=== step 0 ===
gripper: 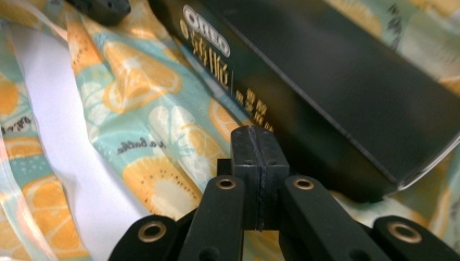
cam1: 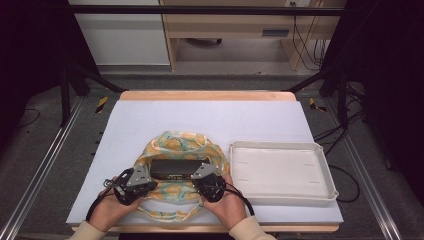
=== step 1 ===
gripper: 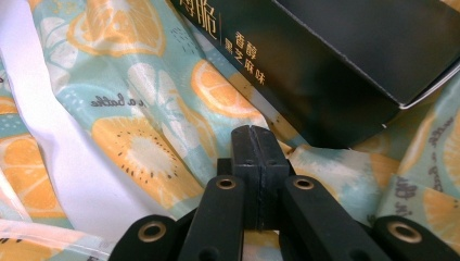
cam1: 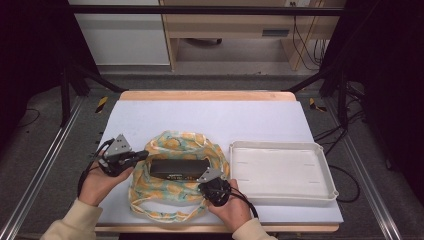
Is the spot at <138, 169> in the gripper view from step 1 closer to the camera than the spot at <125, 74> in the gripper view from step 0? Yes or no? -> yes
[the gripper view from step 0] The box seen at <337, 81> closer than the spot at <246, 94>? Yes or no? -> yes
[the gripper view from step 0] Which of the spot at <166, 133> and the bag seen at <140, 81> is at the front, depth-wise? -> the spot at <166, 133>
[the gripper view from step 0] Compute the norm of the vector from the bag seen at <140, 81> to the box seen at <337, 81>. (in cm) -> 9.3 centimetres
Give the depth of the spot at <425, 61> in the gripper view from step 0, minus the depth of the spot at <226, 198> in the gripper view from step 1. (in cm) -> 4.6 centimetres
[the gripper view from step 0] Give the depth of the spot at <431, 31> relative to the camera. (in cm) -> 10.5 centimetres
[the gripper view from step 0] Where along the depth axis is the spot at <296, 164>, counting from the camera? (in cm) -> 9.5 centimetres
